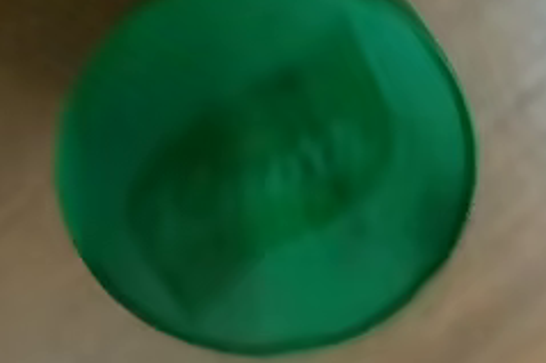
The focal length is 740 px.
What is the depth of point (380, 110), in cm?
11.3
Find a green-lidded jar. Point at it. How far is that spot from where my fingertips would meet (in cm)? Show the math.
Where the fingertips would meet: at (329, 354), depth ~ 9.5 cm
Green-lidded jar: at (263, 167), depth ~ 11.4 cm
Ahead = object depth - fingertip depth = 11.4 - 9.5 = 1.9 cm
Right of the fingertips ~ -1.0 cm
Down from the fingertips ~ -2.2 cm
Distance = sqrt(ahead**2 + right**2 + down**2) = sqrt(1.9**2 + (-1.0)**2 + (-2.2)**2) = 3.1 cm
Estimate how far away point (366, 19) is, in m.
0.109
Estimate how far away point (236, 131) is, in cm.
11.2
